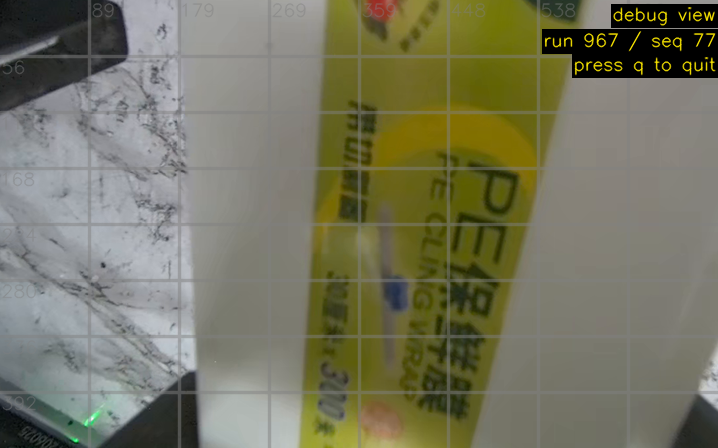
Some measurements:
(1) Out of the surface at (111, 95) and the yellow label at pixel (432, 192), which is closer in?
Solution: the yellow label at pixel (432, 192)
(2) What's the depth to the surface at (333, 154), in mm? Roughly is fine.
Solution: 61 mm
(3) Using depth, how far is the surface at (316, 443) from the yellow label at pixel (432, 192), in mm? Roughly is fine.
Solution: 50 mm
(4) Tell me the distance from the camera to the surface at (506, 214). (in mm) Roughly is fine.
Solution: 57 mm
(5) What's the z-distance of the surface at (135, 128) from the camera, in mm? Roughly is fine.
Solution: 200 mm
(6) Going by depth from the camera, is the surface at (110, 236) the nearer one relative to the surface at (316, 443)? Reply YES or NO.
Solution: NO
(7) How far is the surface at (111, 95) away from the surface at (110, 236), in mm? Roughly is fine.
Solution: 64 mm
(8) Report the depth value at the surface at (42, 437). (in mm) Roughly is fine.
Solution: 319 mm
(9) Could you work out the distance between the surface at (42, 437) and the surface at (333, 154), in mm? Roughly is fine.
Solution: 337 mm
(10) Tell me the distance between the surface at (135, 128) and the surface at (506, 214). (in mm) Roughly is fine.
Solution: 184 mm
